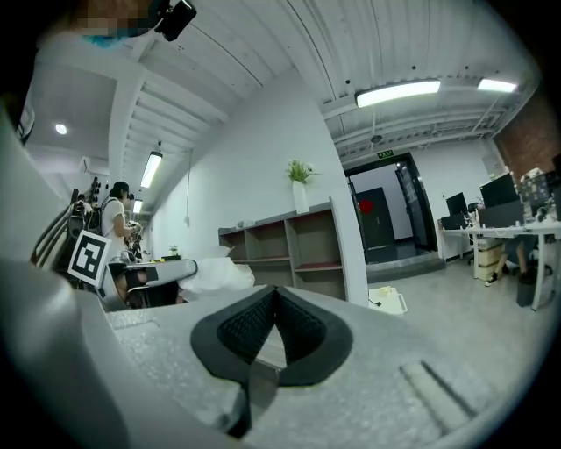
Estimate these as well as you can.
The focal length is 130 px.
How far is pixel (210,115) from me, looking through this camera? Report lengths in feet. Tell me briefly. I'd estimate 4.9 ft.
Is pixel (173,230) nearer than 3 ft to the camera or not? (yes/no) no
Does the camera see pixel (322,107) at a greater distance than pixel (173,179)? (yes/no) no
